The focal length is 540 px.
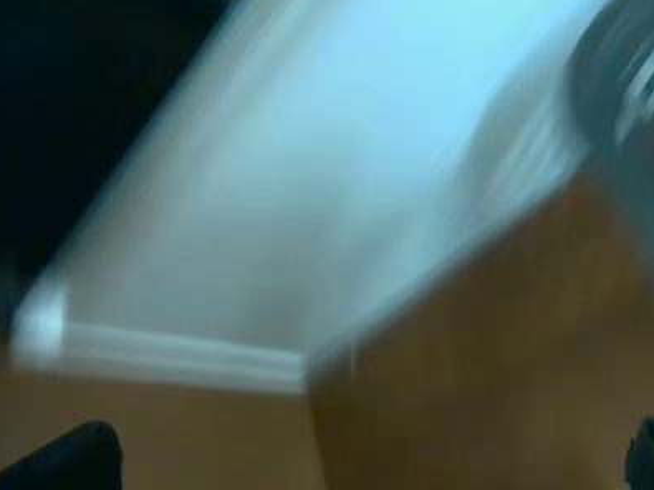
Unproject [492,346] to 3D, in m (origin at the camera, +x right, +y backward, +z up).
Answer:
(0.194, -0.610, -0.119)

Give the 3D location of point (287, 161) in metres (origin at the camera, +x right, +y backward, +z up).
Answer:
(-0.034, -0.490, 0.074)

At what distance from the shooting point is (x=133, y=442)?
0.09 meters

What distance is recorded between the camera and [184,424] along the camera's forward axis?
0.69m

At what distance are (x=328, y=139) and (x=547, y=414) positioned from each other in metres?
0.36

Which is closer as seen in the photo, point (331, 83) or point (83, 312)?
point (331, 83)

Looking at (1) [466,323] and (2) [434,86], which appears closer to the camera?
(2) [434,86]

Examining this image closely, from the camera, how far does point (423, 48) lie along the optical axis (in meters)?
0.42

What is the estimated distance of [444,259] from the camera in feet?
2.23

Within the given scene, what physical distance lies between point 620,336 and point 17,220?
0.61 m

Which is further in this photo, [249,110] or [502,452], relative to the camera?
[502,452]

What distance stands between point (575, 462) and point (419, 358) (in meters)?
0.24

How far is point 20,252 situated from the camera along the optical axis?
0.61m

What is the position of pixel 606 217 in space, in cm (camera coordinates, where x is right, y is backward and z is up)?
(29.9, -54.3, 3.0)

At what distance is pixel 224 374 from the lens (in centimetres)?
76.4

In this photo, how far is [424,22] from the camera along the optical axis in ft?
1.31

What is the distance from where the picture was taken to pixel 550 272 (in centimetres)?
57.8

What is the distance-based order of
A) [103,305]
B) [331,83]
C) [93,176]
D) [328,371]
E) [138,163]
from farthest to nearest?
[328,371] > [103,305] > [93,176] > [138,163] > [331,83]

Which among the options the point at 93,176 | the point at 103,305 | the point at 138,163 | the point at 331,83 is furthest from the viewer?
the point at 103,305

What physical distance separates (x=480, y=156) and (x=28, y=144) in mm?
418

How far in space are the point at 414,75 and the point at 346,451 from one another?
0.53m

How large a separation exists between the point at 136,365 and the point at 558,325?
510mm

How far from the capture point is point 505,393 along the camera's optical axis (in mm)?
580
